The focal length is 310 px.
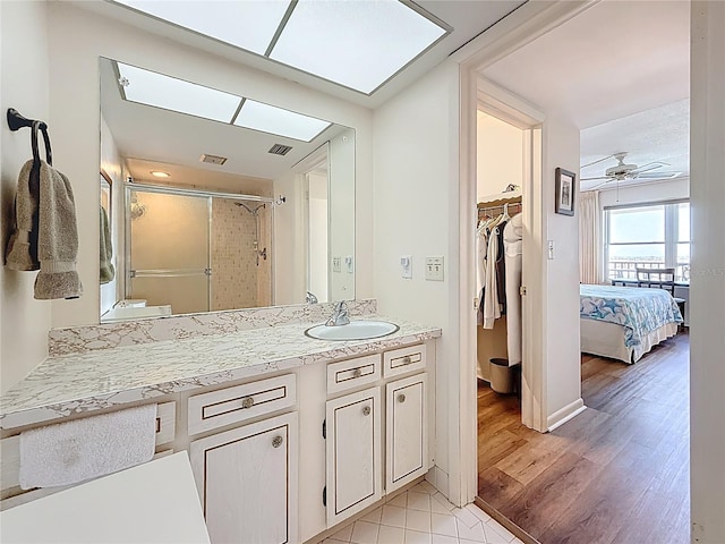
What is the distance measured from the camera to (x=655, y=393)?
8.81 ft

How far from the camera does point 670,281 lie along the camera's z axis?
5.28 metres

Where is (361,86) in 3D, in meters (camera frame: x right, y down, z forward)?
(0.00, -1.06, 1.79)

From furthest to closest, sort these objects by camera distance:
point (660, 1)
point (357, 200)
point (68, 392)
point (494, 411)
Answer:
point (494, 411)
point (357, 200)
point (660, 1)
point (68, 392)

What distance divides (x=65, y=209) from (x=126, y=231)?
17.9 inches

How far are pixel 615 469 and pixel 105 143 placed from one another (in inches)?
120

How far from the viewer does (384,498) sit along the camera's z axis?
60.1 inches

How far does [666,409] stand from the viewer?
2406 mm

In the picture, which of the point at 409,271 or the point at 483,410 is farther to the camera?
the point at 483,410

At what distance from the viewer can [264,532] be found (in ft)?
3.73

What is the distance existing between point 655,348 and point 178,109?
216 inches

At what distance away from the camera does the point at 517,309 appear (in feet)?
7.71

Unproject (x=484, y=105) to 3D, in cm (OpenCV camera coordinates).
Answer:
(74, -100, 189)

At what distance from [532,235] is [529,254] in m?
0.13

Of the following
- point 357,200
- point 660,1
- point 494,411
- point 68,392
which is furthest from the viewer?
point 494,411

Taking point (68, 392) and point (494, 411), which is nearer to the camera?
point (68, 392)

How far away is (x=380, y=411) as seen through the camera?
4.72 feet

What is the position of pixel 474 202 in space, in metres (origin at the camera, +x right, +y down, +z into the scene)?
(0.55, -0.35, 1.55)

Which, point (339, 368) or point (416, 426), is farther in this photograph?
point (416, 426)

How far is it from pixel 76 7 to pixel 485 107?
199 cm

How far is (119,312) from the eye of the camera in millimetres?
1367

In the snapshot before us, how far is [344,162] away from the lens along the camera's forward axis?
6.66ft

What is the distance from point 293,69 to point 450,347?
1620mm
